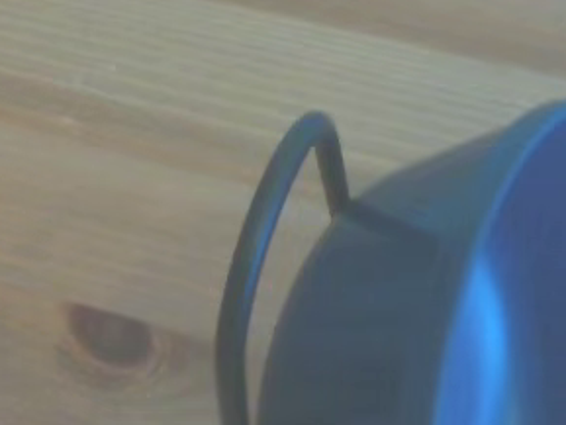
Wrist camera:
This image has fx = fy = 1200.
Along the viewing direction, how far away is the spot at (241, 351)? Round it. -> Close to 19 centimetres.
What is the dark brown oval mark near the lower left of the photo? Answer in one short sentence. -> It is a knot in the wood.
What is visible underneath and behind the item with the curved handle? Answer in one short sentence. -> A surface of wooden planks is underneath and behind it.
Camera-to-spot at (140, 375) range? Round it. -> It's roughly 31 centimetres from the lens.
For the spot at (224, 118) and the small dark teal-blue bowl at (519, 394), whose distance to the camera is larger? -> Probably the spot at (224, 118).
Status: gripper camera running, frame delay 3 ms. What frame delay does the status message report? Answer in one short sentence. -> The reported frame delay is 3 ms.
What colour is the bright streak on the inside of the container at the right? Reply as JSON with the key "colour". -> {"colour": "blue"}
